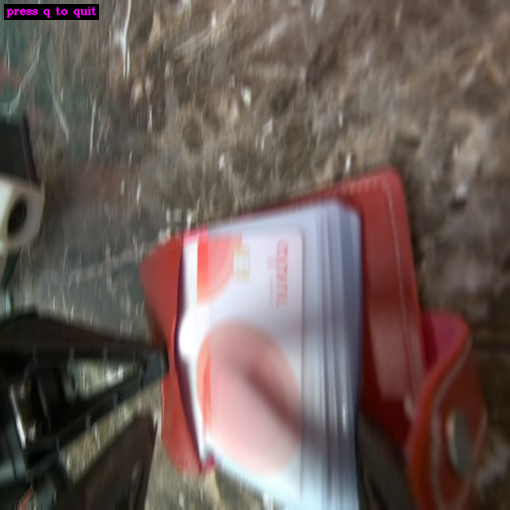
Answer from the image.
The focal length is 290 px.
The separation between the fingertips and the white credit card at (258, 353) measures 2.3 centimeters.
